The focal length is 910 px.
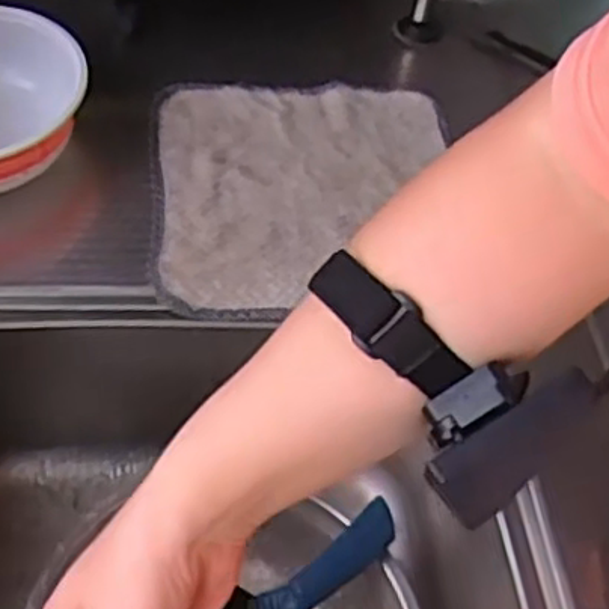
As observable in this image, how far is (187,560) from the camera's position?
0.377 metres

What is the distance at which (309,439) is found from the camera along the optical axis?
0.374 meters

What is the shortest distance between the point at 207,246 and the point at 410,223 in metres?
0.290

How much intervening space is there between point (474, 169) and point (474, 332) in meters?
0.063

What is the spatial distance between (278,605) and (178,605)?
9.04 inches

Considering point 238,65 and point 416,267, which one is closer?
point 416,267

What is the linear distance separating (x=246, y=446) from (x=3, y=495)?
39.9 centimetres

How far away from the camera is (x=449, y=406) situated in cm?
36.3

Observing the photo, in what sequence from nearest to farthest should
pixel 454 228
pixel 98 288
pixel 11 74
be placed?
pixel 454 228 → pixel 98 288 → pixel 11 74

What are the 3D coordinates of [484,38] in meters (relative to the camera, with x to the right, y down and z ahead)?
(0.159, -0.240, 0.843)

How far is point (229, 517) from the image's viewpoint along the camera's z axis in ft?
1.255

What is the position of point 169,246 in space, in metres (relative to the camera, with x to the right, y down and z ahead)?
(-0.095, -0.041, 0.628)

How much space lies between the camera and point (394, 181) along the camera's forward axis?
0.695 m

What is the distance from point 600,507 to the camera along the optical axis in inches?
22.51

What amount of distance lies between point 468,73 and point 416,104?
114 mm

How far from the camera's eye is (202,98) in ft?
2.390

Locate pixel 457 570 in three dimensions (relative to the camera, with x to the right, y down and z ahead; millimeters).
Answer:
(107, 190, 677)

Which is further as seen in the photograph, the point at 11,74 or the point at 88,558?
the point at 11,74

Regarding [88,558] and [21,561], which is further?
[21,561]

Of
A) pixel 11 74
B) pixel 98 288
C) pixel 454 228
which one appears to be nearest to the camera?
pixel 454 228

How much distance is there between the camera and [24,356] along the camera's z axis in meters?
0.612

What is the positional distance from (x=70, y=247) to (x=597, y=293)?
14.70 inches

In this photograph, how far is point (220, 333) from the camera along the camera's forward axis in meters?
0.619
